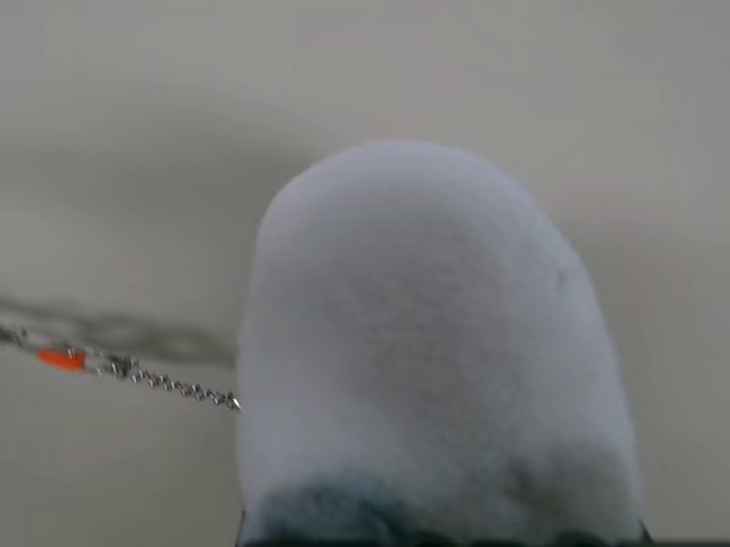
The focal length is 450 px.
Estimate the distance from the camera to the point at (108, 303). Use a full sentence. From where the picture was taken, the point at (108, 303) is about 16.2 centimeters away.
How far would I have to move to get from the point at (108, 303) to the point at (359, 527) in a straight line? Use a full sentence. A string stretched from the point at (108, 303) to the point at (359, 527) would measure 11.4 centimeters.
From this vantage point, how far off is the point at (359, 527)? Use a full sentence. The point at (359, 527) has a depth from the camera of 13.1 centimeters.
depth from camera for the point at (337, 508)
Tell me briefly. The depth of the point at (337, 508) is 13.6 centimeters.
